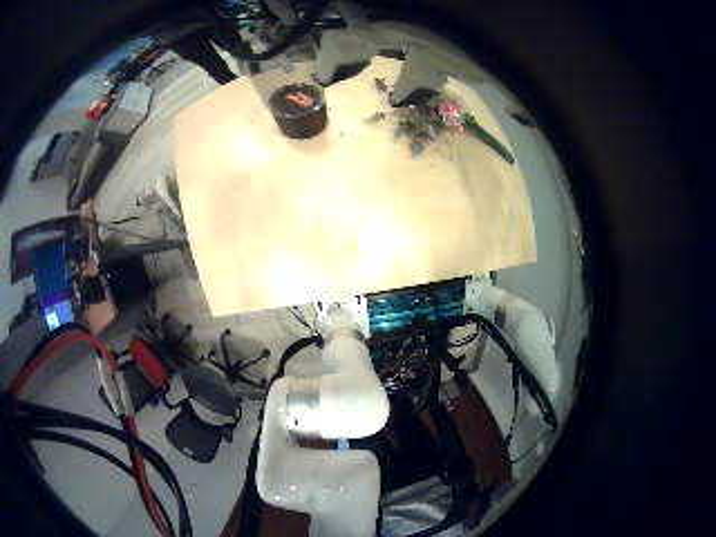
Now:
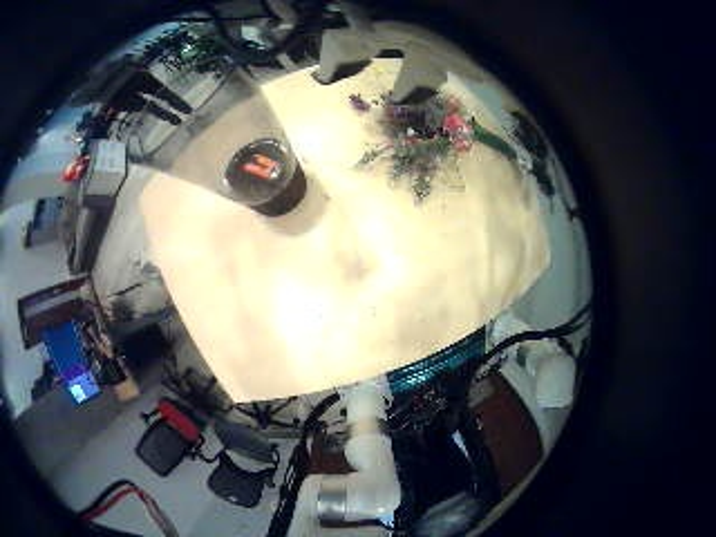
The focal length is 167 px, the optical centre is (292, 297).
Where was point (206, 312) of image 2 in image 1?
[211, 213]
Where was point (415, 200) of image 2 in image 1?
[411, 156]
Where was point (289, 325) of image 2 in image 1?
[288, 230]
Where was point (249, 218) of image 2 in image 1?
[275, 138]
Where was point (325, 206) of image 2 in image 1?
[339, 141]
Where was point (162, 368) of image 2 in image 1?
[141, 311]
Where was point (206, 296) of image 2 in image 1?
[216, 198]
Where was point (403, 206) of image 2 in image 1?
[402, 158]
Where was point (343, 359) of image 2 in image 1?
[330, 271]
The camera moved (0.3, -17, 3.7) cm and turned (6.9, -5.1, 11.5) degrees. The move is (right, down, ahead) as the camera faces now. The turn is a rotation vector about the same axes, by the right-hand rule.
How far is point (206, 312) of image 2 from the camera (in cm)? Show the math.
Match in image 1: (211, 213)
Lens distortion: too large to triangulate
Estimated depth ~ 39.9 cm
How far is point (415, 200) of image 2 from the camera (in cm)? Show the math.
Match in image 1: (411, 156)
Lens distortion: too large to triangulate
Estimated depth ~ 23.4 cm
